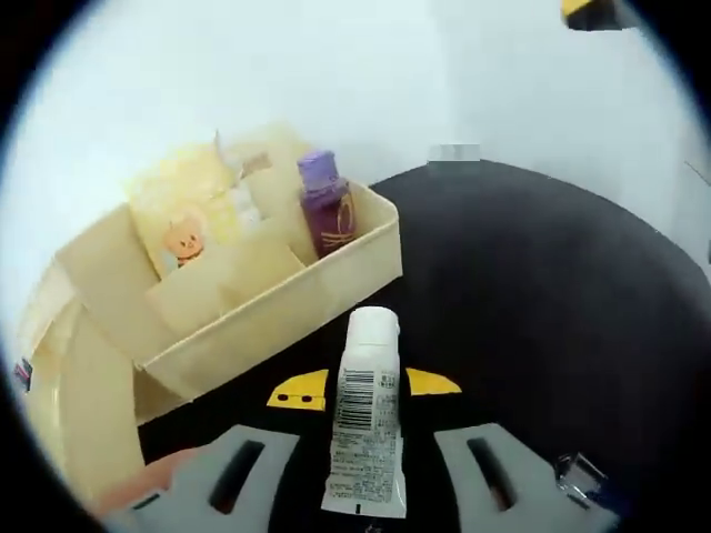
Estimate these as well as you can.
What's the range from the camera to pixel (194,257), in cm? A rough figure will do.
About 18 cm.
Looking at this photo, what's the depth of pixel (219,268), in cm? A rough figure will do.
About 17 cm from the camera.
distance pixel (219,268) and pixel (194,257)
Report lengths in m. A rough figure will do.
roughly 0.04 m
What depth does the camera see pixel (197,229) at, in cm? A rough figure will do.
About 18 cm from the camera.
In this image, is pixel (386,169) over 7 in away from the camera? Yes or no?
Yes
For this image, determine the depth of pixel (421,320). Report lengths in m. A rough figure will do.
About 0.16 m from the camera.
